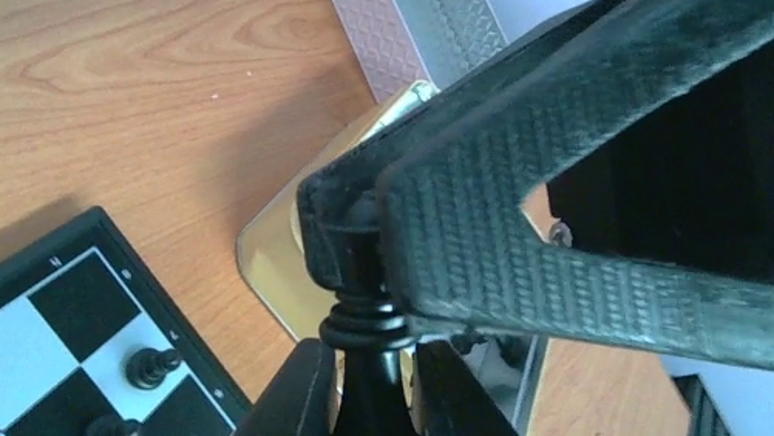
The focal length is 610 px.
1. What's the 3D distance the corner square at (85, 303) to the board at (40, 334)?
0.019 metres
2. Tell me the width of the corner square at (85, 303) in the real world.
0.029 metres
